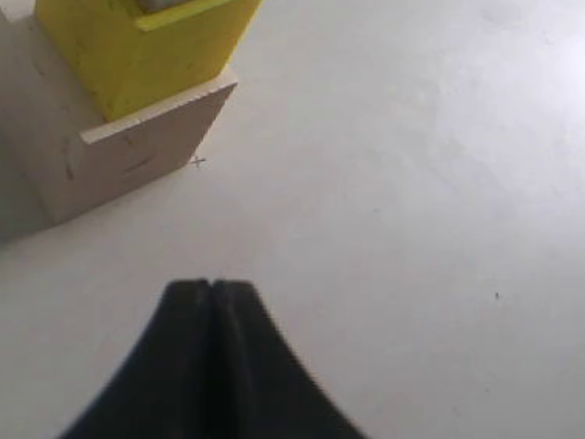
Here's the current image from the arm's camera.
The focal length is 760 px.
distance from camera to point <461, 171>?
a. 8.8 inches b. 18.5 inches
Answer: b. 18.5 inches
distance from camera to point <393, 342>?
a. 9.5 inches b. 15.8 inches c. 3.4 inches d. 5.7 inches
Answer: b. 15.8 inches
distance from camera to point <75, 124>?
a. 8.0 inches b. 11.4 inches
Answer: b. 11.4 inches
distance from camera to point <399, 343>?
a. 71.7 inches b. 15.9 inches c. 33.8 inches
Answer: b. 15.9 inches
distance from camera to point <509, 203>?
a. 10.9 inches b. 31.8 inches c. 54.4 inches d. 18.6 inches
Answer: d. 18.6 inches
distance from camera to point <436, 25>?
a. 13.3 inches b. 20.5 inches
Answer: b. 20.5 inches
